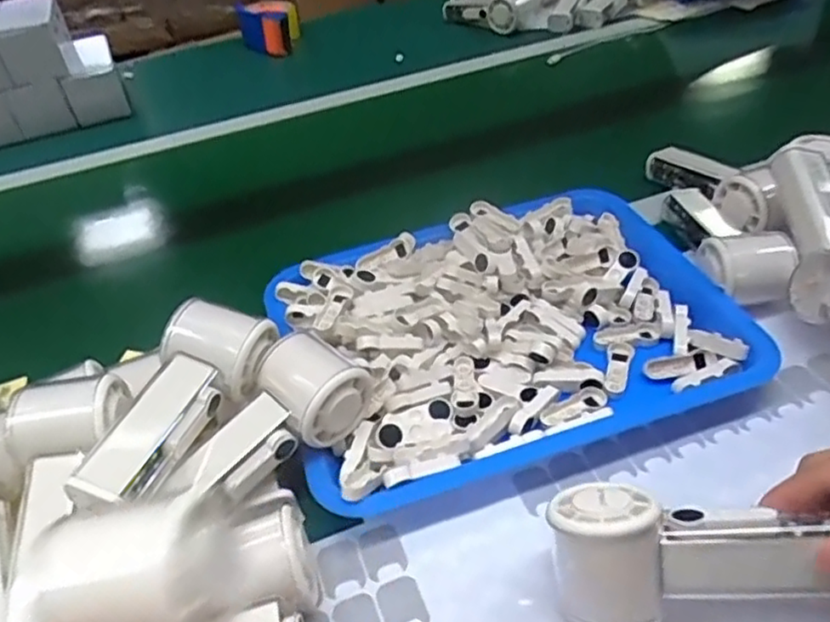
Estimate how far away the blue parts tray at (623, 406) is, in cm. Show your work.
Edge pixels: (302, 464), (772, 338)
True size ≈ 37.8 cm
Size in the image = √((772 − 302)² + (464 − 338)²) = 487 px
Focal length ≈ 670 px
Distance = focal length × true size ÷ size in the image = 670 × 37.8 ÷ 487 = 52.0 cm
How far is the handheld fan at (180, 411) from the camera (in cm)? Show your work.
Edge pixels: (238, 311), (115, 503)
True size ≈ 14.1 cm
Size in the image = √((238 − 115)² + (503 − 311)²) = 228 px
Distance = focal length × true size ÷ size in the image = 670 × 14.1 ÷ 228 = 41.4 cm
